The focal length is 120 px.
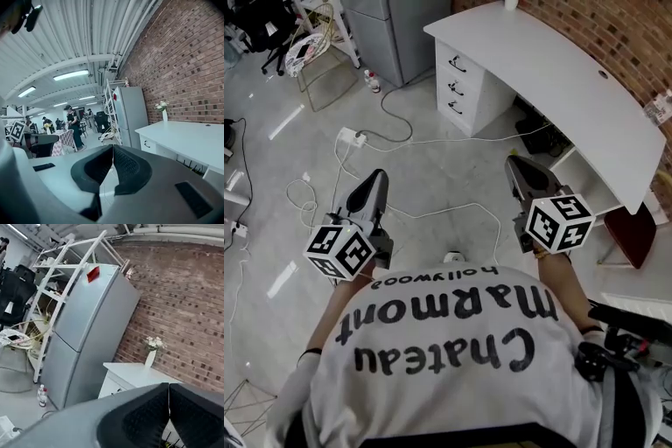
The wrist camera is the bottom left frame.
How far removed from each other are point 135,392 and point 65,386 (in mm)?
1301

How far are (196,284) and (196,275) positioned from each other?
0.413 feet

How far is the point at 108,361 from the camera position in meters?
1.567

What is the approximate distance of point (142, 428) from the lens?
0.260 ft

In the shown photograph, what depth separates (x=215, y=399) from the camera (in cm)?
5.8

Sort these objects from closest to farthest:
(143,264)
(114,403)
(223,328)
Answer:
(114,403) < (223,328) < (143,264)

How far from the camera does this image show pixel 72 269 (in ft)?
5.190

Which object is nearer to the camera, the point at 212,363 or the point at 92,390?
the point at 212,363

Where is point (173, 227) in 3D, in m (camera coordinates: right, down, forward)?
(0.681, -1.499, 1.212)

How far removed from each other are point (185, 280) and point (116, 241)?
6.118 feet

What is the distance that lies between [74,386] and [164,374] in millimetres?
913

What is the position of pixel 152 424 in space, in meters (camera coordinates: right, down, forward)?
(0.025, 0.071, 0.087)

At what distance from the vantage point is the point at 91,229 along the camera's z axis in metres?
2.325

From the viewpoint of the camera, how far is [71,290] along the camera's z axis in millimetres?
1577

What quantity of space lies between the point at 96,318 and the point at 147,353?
66.9cm

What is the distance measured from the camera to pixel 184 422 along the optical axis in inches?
3.07

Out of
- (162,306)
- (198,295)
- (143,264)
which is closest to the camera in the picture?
(198,295)

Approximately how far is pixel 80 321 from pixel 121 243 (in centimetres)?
198.2

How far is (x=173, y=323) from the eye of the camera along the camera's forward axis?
1.260 metres

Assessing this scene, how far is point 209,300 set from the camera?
1.020m

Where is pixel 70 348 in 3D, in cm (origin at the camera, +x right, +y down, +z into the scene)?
(-38.7, 11.8, 124.6)

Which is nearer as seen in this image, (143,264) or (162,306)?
(162,306)
